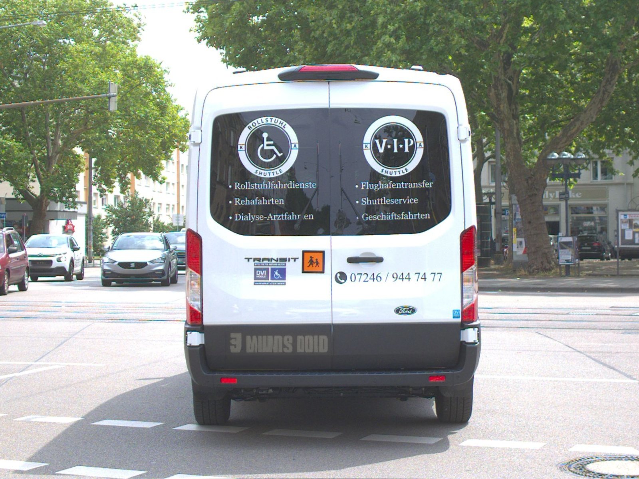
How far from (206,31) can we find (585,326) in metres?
29.1

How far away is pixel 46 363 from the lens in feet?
48.3

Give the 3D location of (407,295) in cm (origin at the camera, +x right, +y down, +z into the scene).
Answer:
(55, 35, 858)

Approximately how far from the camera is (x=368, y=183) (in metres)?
8.61

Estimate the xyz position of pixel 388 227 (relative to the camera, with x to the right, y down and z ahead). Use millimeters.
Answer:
(434, -77, 8629)

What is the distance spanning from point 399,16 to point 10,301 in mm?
15788

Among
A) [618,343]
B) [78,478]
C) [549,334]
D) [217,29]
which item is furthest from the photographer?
[217,29]

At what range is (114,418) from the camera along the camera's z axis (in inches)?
414

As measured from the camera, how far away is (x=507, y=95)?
45359mm

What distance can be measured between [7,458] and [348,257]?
2.53 metres

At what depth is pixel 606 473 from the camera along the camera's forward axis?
26.5ft

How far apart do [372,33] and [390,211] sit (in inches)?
1201

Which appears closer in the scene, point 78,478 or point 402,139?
point 78,478

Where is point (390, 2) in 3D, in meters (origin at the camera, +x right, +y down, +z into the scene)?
(1.98, -6.54, 38.06)

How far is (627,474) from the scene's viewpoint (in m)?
8.04

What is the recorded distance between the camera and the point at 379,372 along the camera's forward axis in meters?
8.54

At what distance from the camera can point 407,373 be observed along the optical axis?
8.57 m

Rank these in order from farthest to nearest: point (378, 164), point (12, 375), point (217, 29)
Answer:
point (217, 29), point (12, 375), point (378, 164)

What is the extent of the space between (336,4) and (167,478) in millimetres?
33297

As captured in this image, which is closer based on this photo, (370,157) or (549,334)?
(370,157)

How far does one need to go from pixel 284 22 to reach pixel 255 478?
34370 millimetres

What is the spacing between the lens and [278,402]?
967 centimetres

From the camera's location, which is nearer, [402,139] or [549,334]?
[402,139]
